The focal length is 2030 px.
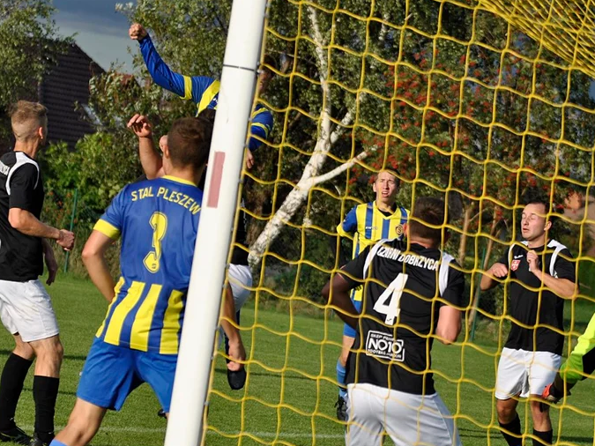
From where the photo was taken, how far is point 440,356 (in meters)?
30.7

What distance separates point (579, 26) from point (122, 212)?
141 inches

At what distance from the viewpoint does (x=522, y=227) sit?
44.2 ft

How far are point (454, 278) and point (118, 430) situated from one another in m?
4.72

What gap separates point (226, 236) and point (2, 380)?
478 centimetres

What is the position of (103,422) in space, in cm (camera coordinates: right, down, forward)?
(-131, 135, 1372)

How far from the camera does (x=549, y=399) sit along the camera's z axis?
36.0 feet

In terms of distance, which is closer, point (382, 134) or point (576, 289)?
point (382, 134)

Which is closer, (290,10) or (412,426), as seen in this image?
(412,426)

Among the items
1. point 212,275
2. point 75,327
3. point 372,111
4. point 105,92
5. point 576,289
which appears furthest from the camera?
point 105,92

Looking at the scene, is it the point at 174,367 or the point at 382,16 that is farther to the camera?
the point at 382,16

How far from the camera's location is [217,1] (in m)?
51.5

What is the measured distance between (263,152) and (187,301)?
129ft

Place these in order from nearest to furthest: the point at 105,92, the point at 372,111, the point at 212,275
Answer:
the point at 212,275
the point at 372,111
the point at 105,92

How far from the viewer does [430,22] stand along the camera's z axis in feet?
155

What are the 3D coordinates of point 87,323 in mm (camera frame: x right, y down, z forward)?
(-2745, 1310, 26529)

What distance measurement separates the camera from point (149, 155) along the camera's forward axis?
1083 centimetres

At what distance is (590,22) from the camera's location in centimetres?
1077

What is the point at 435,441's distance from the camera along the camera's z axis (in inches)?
346

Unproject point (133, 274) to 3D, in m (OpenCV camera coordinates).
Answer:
(-0.66, 0.21, 8.18)

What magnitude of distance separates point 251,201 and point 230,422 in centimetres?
3717

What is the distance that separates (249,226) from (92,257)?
149ft

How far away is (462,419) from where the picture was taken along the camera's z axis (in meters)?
19.2
